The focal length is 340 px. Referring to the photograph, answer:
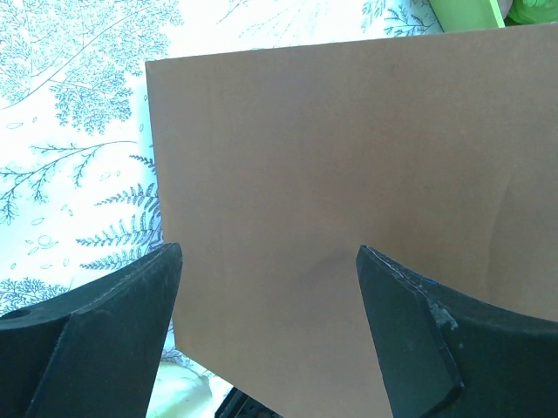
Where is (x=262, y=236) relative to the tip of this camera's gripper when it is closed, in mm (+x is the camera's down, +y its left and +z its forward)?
(-5, 4, 40)

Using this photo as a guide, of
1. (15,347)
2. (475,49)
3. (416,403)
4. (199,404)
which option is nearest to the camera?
(15,347)

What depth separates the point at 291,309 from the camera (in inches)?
7.36

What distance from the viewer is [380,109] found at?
0.470 ft

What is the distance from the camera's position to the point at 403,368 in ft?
0.323

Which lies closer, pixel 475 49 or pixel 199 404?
pixel 475 49

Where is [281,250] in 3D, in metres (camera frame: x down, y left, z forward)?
(0.020, -0.005, 0.184)

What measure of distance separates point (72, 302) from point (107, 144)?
0.600 feet

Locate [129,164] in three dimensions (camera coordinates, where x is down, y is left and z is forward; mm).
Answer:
(-35, 105, 250)

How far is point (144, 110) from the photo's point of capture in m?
0.246

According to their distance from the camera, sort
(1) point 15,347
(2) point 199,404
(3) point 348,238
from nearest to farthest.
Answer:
(1) point 15,347 < (3) point 348,238 < (2) point 199,404

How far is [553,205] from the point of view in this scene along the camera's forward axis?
0.120 m

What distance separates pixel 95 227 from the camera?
24.8 cm

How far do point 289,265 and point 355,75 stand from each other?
0.321 ft

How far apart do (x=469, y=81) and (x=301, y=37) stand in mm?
211

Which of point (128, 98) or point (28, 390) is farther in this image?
point (128, 98)

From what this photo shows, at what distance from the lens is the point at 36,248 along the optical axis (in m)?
0.230

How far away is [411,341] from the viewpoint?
0.304ft

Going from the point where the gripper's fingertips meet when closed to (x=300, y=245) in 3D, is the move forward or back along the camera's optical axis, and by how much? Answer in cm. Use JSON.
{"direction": "forward", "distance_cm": 2.7}

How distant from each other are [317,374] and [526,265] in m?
0.113

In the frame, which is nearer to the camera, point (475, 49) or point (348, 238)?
point (475, 49)

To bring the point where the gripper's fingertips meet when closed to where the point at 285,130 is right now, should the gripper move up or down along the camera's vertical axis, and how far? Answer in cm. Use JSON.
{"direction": "up", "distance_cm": 5.8}

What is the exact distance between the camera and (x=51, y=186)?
226 mm

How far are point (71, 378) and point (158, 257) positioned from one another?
0.188ft

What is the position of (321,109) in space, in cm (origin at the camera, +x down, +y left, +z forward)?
(-4.7, -2.2, 15.6)

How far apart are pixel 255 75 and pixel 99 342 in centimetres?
14.0

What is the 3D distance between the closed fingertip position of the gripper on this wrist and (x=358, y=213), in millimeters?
45
